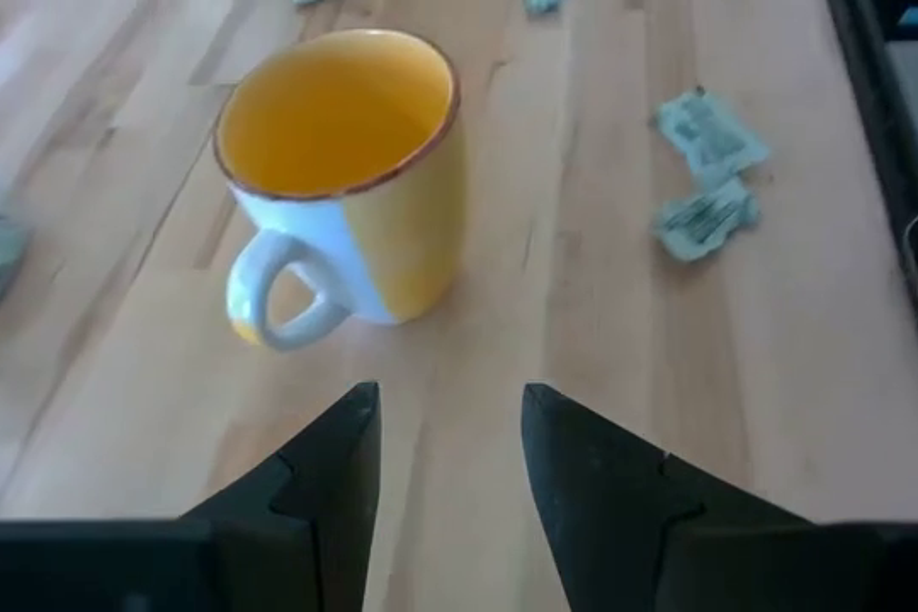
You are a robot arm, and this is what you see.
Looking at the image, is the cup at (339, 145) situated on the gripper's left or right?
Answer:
left
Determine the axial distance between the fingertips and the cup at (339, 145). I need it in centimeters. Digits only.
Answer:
14.2
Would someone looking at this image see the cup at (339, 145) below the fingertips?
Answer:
no
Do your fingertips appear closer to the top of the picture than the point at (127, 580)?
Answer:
yes
